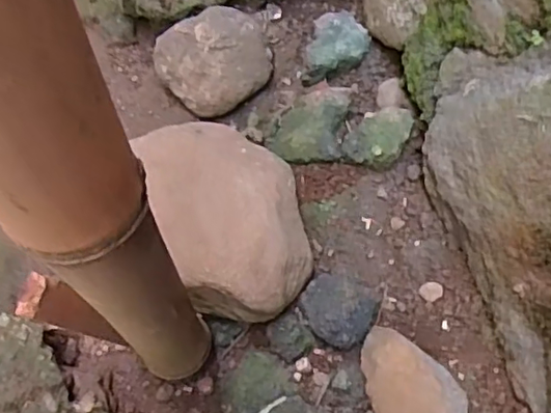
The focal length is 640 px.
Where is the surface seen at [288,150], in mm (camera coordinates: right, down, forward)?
(16, -64, 738)

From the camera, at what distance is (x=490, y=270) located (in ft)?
1.92

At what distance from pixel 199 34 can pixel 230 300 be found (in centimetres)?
32.1

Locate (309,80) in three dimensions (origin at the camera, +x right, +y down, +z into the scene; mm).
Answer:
(41, -153, 773)

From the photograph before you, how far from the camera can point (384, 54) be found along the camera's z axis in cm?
79.0

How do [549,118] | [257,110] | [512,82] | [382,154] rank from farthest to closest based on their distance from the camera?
[257,110] > [382,154] > [512,82] > [549,118]

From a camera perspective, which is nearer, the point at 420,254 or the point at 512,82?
the point at 512,82

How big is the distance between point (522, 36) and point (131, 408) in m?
0.50

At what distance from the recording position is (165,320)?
1.437 ft

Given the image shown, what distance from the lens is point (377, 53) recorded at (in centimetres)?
79.2

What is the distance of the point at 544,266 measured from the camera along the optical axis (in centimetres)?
50.6

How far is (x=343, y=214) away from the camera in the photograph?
696 mm

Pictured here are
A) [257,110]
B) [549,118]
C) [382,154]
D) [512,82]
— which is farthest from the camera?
[257,110]

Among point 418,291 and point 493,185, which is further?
point 418,291

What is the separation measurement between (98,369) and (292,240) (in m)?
0.24

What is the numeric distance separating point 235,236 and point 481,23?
0.983 ft

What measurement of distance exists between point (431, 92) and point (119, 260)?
47.0cm

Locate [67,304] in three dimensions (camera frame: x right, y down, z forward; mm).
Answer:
(-145, 68, 444)

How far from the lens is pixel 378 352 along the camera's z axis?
0.57 m

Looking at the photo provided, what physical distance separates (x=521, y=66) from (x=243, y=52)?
1.073 ft

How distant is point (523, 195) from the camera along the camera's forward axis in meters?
0.51

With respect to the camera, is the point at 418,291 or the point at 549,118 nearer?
the point at 549,118

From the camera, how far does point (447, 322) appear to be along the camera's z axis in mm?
630
